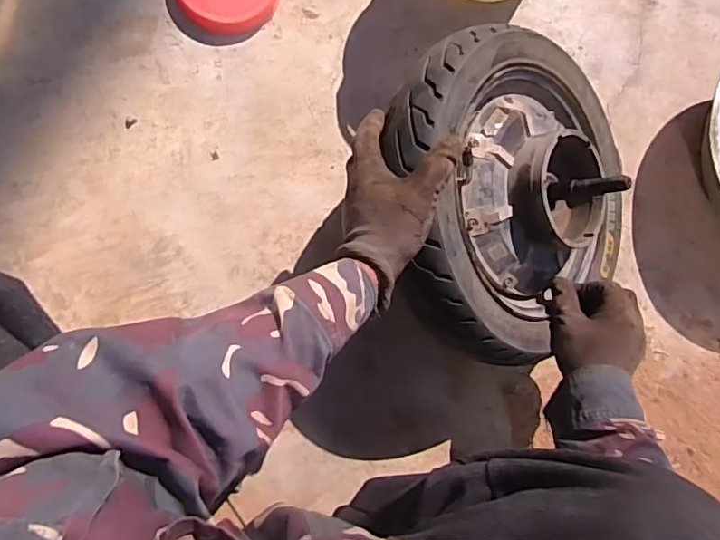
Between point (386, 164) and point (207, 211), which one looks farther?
point (207, 211)

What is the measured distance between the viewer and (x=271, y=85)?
70.3 cm

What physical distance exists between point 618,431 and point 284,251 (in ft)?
1.361

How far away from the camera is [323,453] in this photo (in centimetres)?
67.6

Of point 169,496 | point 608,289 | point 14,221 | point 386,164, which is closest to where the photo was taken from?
point 169,496

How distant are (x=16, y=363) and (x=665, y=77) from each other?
2.842 feet

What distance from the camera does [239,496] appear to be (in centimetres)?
65.8

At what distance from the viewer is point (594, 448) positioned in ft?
1.674

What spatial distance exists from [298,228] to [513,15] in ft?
1.418

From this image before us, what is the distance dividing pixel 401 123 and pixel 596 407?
326 mm

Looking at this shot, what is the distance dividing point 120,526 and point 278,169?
1.653ft

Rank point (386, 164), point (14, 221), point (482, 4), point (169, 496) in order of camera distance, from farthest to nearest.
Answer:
point (482, 4) > point (14, 221) > point (386, 164) > point (169, 496)

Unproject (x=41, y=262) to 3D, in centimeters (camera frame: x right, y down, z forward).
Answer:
(-36.7, -1.0, 64.5)

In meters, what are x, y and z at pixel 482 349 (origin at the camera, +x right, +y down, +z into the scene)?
(0.120, 0.077, 0.541)

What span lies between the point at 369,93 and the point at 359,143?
249mm

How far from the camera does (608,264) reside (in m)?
0.668

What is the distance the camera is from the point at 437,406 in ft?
2.304

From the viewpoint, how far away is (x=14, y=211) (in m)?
0.650

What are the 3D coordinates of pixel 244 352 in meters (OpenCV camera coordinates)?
(-0.082, 0.059, 0.401)

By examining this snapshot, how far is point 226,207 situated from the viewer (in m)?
0.681

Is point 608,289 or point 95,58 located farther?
point 95,58

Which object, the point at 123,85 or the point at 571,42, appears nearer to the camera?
the point at 123,85

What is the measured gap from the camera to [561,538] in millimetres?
319
